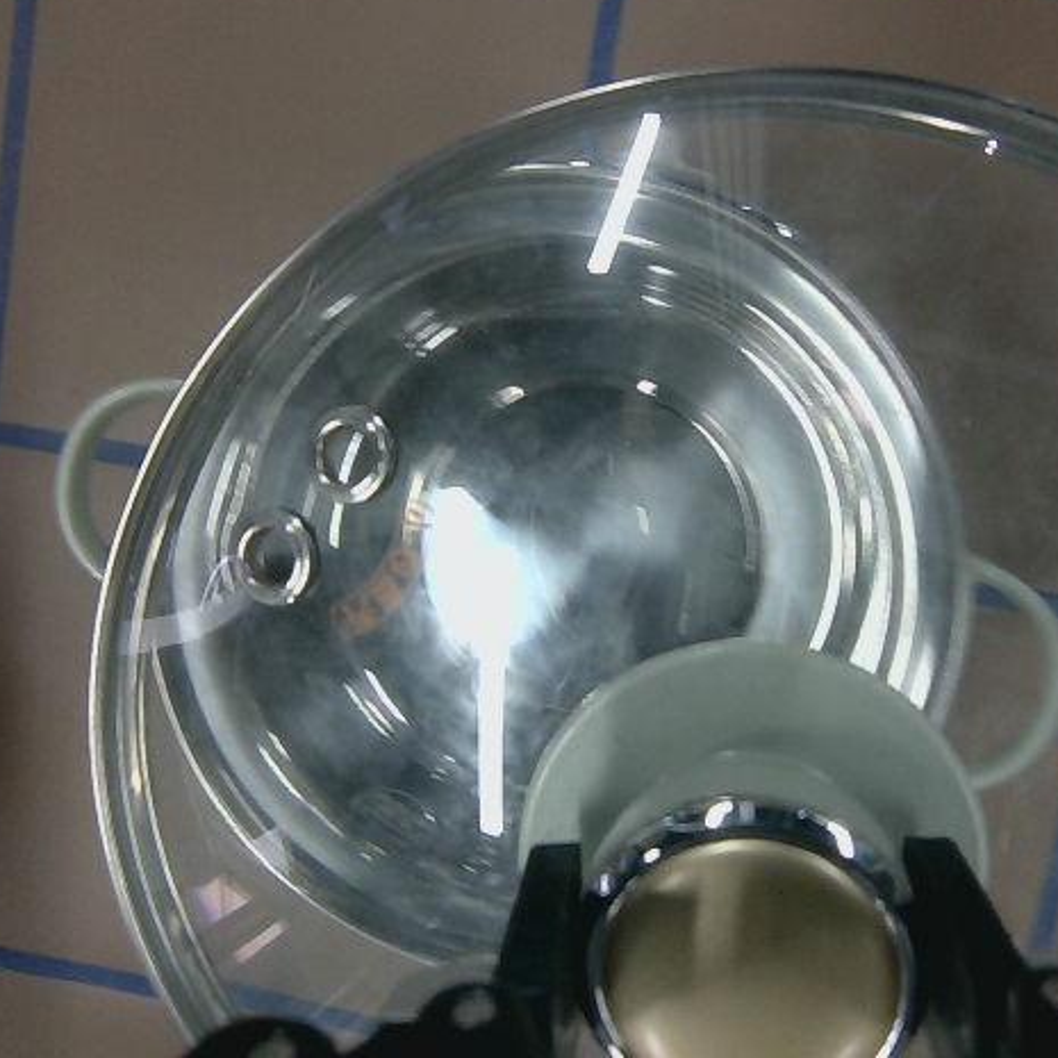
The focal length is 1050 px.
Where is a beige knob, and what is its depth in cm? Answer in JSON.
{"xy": [749, 945], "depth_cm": 13.0}
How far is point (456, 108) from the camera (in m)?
0.41
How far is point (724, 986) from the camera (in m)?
0.13
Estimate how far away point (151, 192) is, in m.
0.42
